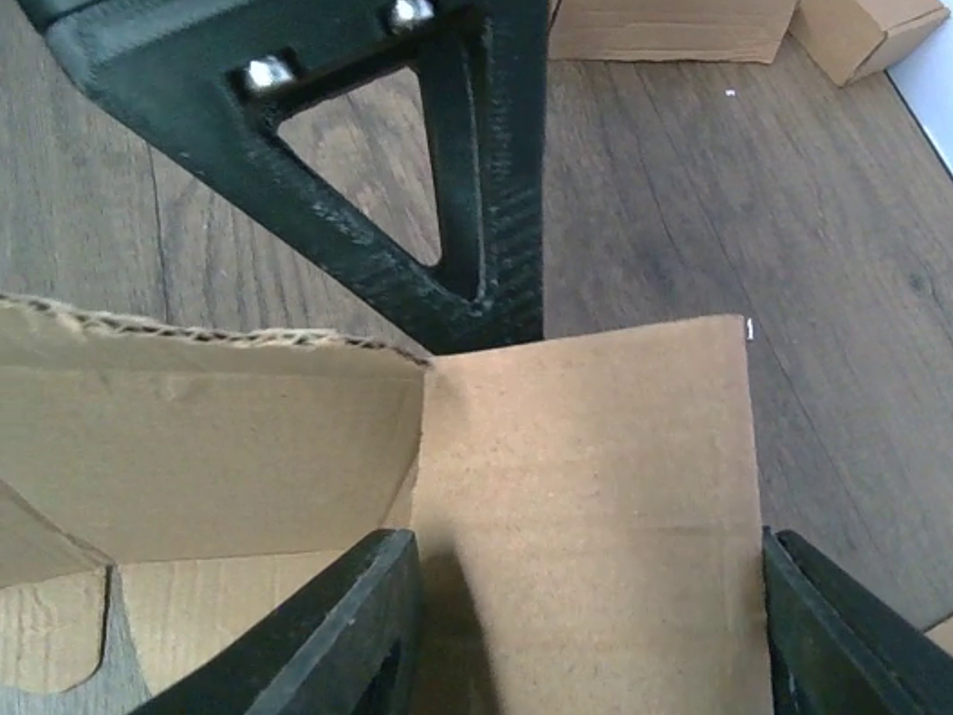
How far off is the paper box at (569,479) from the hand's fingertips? About 0.5 in.
